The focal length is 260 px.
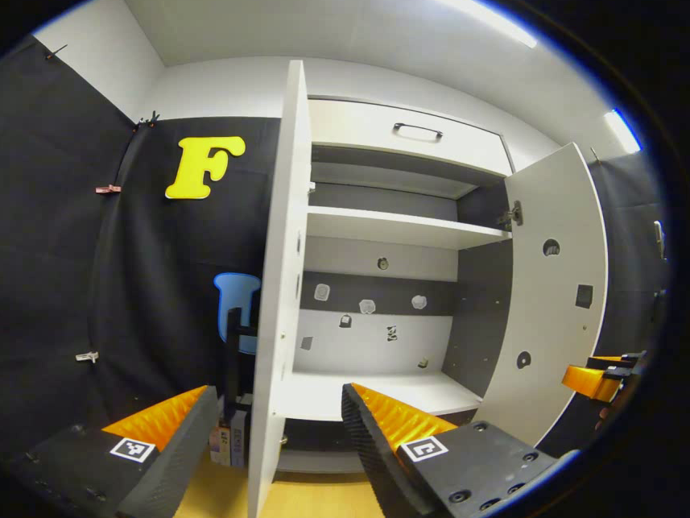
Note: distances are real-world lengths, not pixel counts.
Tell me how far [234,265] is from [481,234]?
2.309ft

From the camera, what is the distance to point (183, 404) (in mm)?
96

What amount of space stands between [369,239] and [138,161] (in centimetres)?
89.5

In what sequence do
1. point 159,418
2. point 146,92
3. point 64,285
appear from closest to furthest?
1. point 159,418
2. point 64,285
3. point 146,92

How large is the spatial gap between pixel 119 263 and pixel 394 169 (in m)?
0.91

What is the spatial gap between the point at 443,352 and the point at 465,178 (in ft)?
1.99

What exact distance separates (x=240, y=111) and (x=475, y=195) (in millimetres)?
941

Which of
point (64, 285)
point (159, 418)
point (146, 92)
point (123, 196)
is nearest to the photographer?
point (159, 418)

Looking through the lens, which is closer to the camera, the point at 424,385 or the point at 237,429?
the point at 237,429

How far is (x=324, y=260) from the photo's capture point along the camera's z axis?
29.61 inches

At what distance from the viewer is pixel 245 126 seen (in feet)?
2.72

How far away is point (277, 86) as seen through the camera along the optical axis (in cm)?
92.3

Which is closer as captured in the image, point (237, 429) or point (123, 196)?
point (237, 429)

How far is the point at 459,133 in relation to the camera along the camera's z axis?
1.662 feet

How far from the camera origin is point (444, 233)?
561mm

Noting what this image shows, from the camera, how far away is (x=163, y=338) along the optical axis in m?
0.68

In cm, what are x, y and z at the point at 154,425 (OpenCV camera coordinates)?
(-7.8, 8.5, 6.8)

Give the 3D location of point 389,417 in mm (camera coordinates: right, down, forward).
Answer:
(26, 83, 101)

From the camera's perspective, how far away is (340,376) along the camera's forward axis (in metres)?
0.70

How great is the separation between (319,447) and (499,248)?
2.368ft

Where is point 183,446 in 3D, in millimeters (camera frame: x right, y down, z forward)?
(-59, 87, 63)

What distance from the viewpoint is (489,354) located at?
1.739 feet

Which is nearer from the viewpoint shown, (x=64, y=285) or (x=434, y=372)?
(x=64, y=285)
